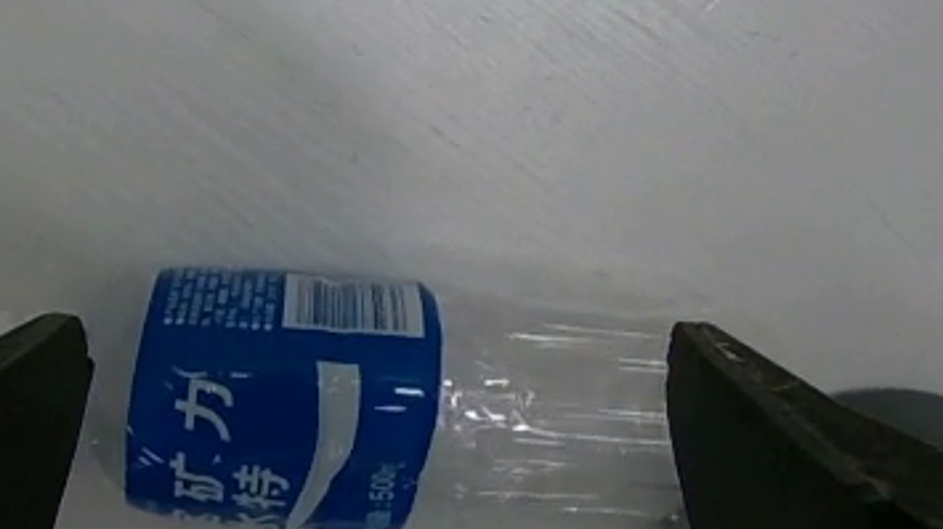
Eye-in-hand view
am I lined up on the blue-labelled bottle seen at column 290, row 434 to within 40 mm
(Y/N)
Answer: N.
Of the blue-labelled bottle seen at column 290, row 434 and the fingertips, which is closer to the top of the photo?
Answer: The fingertips.
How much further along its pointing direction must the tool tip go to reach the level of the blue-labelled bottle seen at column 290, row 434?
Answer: 30 mm.
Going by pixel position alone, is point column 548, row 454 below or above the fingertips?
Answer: Below.
